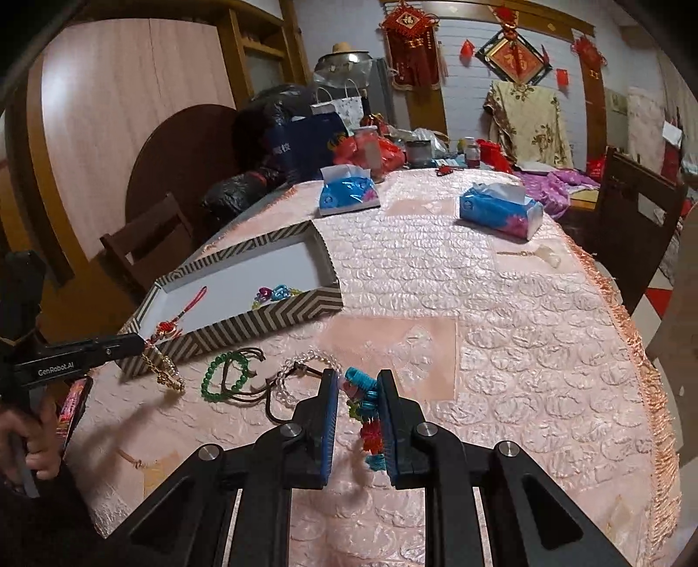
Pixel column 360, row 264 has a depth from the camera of 37.8 centimetres.
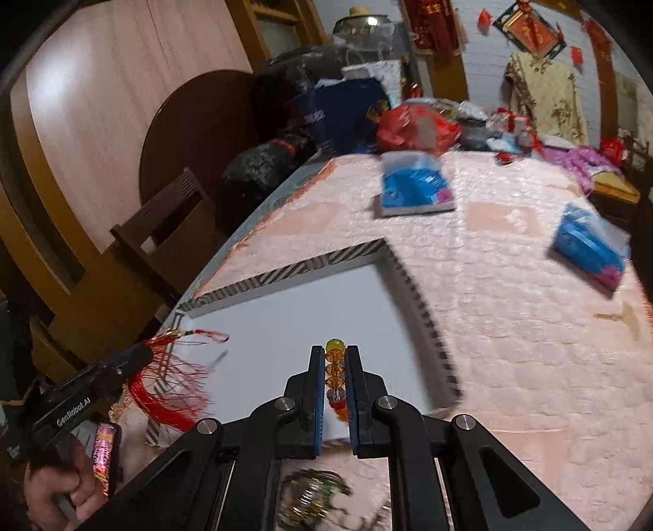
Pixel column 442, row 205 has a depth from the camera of 38.3 centimetres.
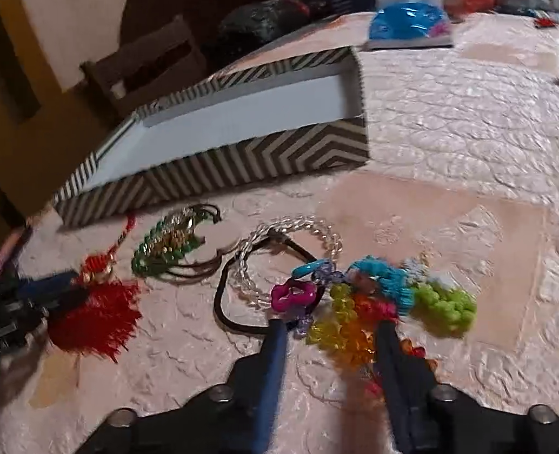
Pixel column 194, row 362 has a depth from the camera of 15.5 centimetres.
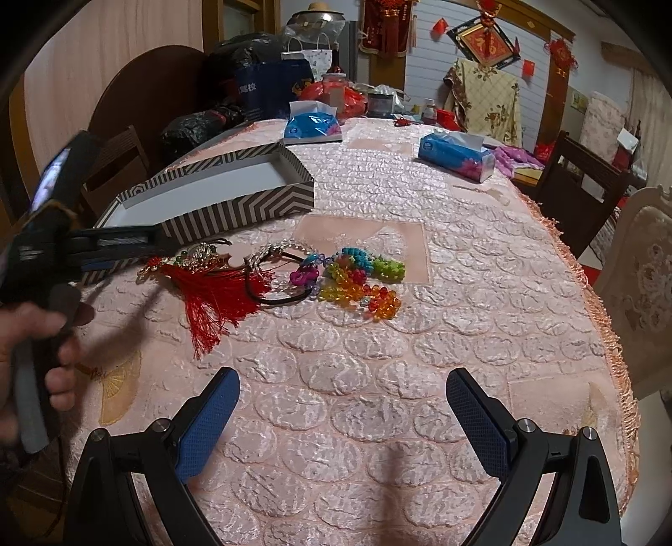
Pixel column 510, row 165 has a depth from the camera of 153.0 centimetres.
